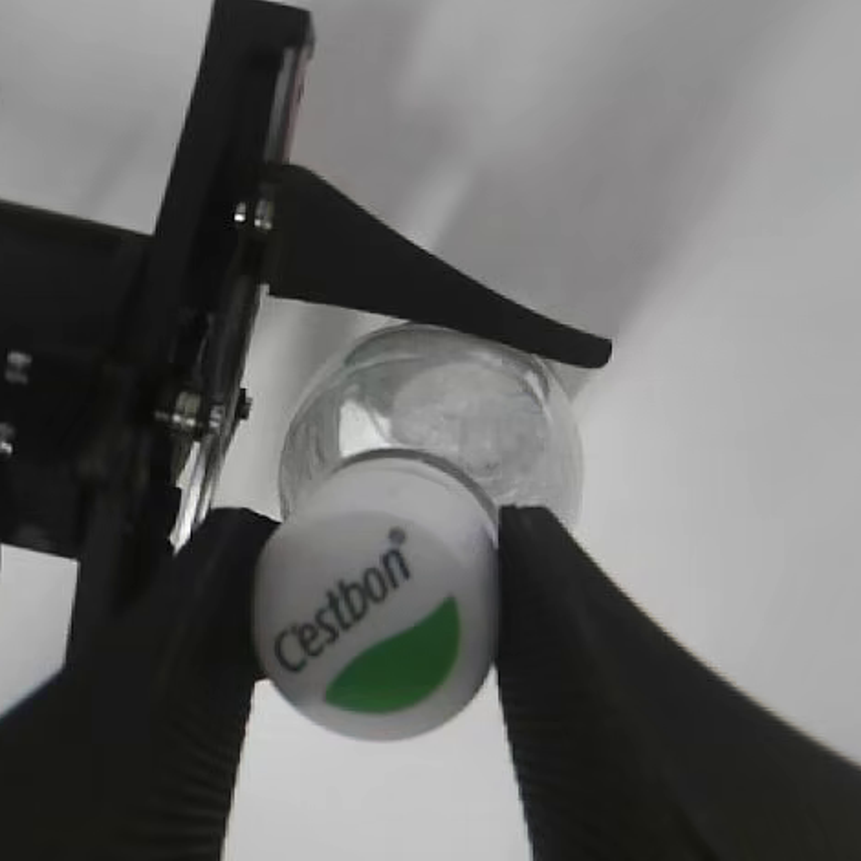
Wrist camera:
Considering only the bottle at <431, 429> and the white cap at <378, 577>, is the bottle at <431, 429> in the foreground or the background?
the background
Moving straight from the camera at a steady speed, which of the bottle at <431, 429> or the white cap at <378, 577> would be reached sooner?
the white cap
